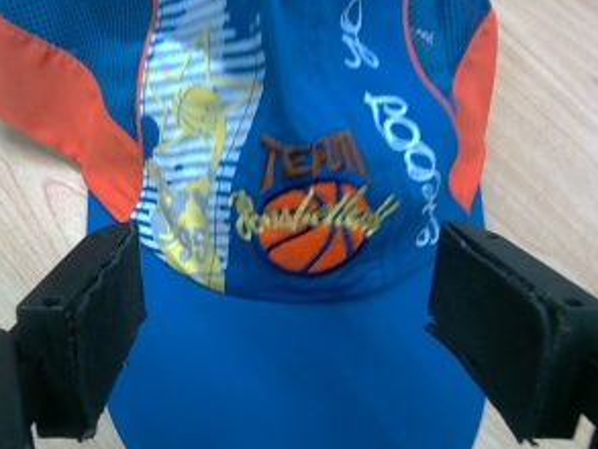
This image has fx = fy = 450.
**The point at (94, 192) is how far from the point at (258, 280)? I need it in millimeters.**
79 mm

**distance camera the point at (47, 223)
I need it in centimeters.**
16.5 cm

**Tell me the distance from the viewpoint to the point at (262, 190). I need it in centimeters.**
11.7 cm

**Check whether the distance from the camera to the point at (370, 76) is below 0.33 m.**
Yes

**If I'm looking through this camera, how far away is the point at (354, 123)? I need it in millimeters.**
123 mm

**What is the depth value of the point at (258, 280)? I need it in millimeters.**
131 mm

